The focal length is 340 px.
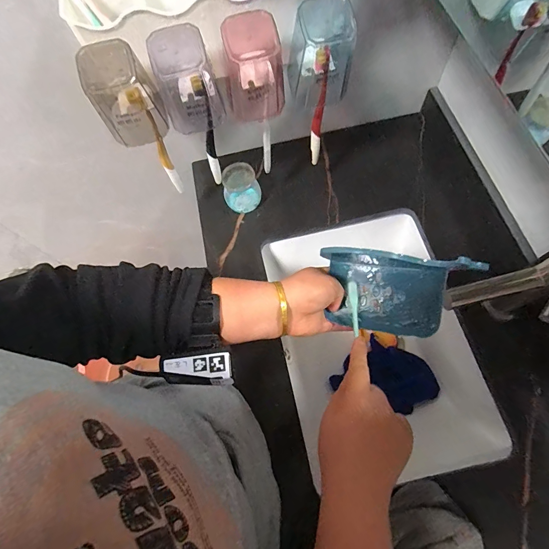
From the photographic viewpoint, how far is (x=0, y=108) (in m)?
0.48

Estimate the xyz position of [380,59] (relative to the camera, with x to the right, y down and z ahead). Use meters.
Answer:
(0.170, -0.346, 0.547)

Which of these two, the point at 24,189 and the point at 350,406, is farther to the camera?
the point at 24,189

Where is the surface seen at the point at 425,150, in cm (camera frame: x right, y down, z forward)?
(27.5, -22.6, 62.1)

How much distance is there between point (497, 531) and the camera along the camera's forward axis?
0.41m

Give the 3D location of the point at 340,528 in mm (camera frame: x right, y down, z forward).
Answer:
(53, 206, 273)

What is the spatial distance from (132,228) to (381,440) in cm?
66.5

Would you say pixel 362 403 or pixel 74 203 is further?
pixel 74 203

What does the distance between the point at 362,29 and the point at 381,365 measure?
1.777 ft

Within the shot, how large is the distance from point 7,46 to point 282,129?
1.296 ft

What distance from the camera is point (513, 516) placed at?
408mm

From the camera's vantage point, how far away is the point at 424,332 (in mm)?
353

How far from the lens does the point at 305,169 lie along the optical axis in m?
0.62

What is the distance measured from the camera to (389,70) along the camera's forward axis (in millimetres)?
568

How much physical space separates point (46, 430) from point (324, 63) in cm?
43.7

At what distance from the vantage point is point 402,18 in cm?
49.5

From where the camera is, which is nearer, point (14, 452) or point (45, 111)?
point (14, 452)

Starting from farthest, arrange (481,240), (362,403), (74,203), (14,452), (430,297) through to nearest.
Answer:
(74,203)
(481,240)
(430,297)
(362,403)
(14,452)

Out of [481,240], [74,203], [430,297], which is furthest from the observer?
[74,203]

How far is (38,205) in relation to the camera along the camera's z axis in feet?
2.12

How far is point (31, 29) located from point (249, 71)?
268 millimetres

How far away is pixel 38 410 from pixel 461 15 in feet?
2.25

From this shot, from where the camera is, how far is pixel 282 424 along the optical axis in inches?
18.73
